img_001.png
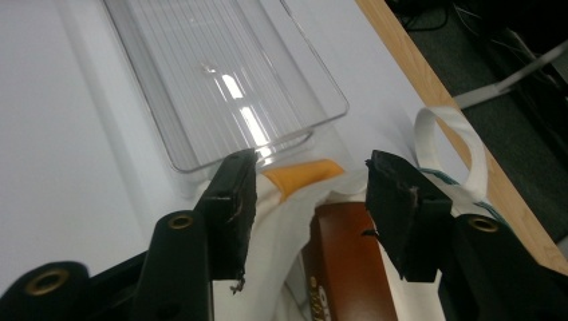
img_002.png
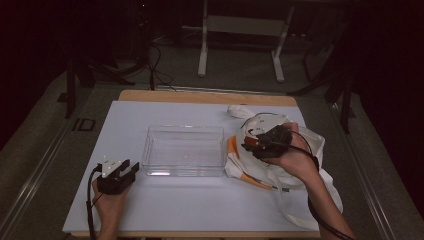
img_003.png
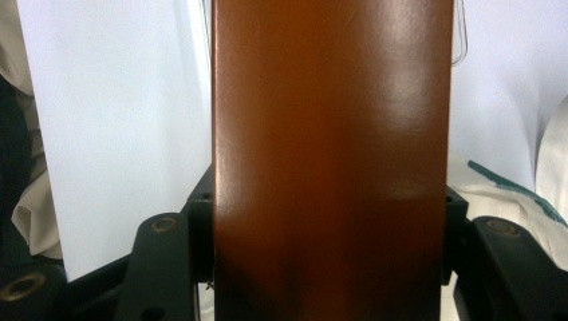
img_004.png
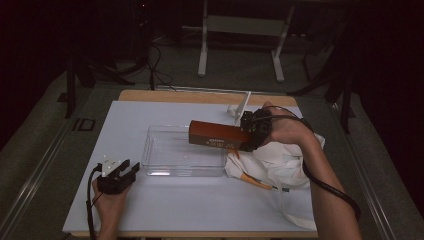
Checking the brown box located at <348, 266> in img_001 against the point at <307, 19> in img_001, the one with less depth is the brown box located at <348, 266> in img_001.
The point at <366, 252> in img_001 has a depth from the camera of 22.2cm.
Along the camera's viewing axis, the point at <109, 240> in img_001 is 23.2cm out.
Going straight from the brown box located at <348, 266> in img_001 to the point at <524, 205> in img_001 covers 35.2cm.
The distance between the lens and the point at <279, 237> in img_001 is 18.9cm.
